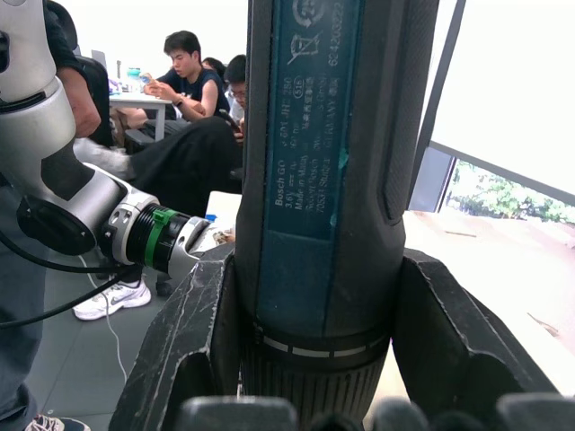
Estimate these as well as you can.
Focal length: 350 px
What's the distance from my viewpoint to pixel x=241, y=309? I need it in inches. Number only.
3.1
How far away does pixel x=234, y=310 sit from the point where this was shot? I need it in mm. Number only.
76
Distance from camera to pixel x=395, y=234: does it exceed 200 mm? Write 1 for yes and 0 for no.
0
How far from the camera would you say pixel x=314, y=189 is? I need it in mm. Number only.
64
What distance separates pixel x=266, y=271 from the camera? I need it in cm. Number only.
7.2
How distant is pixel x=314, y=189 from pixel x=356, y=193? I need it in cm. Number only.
0.8
